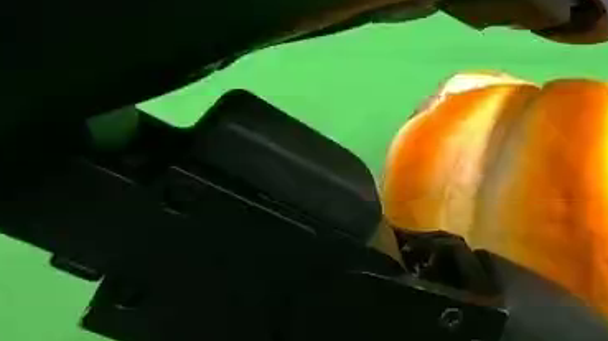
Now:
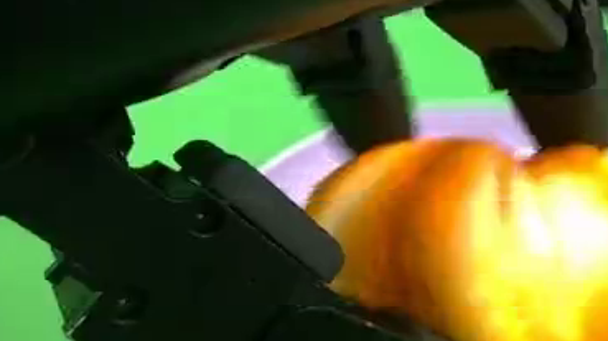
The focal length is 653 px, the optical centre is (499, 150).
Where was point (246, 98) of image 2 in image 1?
out of view
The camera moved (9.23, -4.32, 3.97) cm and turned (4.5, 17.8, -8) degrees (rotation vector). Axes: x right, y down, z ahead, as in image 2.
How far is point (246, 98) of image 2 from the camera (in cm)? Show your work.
In image 1: out of view, so can't triangulate
Depth ≈ 31.4 cm
